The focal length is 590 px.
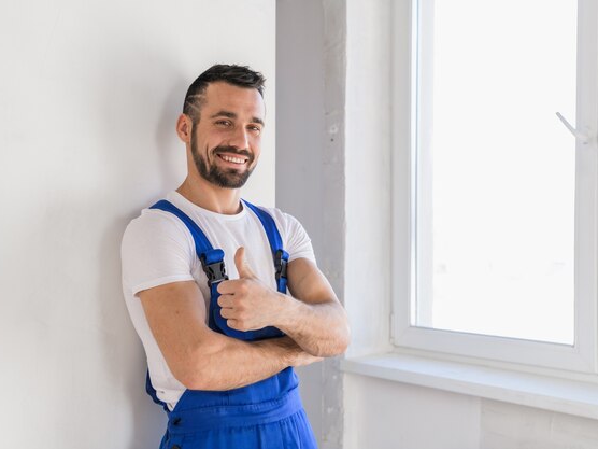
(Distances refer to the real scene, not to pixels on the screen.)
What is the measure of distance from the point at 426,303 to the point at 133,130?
4.53ft

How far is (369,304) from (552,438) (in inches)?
31.4

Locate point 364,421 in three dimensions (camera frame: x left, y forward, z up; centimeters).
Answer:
(-25, 223, -74)

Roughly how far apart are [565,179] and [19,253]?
5.41 ft

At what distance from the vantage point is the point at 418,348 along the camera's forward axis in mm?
2274

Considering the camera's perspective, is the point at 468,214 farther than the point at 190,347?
Yes

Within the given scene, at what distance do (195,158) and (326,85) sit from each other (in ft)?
3.28

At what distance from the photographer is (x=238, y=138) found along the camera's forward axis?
1402 mm

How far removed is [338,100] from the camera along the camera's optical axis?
2.22 meters

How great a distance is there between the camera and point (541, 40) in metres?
2.01

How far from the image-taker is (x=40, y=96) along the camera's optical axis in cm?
121

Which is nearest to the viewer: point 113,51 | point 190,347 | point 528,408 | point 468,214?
point 190,347

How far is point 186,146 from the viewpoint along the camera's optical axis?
1.46 m

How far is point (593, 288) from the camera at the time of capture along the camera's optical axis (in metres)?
1.85

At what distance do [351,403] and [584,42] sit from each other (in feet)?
4.88

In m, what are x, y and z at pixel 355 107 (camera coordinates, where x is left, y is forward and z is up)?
(-0.21, 2.24, 0.45)

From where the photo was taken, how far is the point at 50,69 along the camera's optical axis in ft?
4.02

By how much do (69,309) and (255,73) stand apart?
697 millimetres

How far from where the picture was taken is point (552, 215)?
6.54 feet

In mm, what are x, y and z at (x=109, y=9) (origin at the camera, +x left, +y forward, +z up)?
(429, 1341, 486)

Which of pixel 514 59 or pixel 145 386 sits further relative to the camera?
pixel 514 59

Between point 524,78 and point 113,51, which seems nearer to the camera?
point 113,51

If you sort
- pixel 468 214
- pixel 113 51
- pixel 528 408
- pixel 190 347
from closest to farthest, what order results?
pixel 190 347 < pixel 113 51 < pixel 528 408 < pixel 468 214
